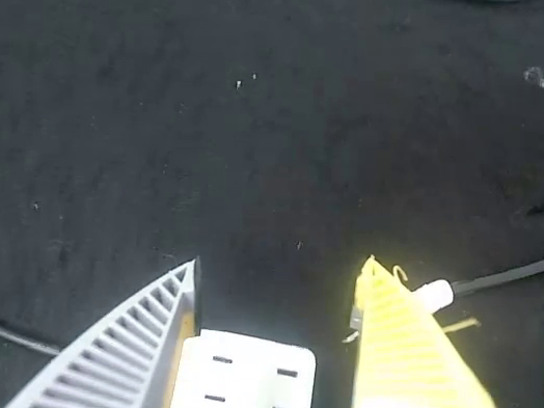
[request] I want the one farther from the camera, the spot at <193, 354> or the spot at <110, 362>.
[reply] the spot at <193, 354>
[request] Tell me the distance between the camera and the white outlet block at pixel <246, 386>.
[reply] 150 mm
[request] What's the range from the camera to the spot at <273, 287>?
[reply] 184 mm
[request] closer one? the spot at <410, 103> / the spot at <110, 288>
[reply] the spot at <110, 288>
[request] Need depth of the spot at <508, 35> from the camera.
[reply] 255 mm
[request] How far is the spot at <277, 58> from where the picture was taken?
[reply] 230 mm
